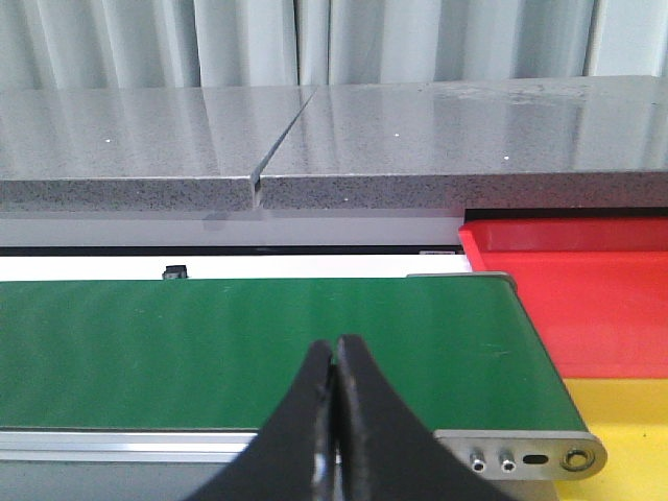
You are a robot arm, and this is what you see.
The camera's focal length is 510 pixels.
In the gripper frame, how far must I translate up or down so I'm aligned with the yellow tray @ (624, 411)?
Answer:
Move 150 mm down.
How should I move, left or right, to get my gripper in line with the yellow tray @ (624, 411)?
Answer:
Hmm, right.
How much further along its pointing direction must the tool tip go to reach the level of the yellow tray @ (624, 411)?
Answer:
176 mm.
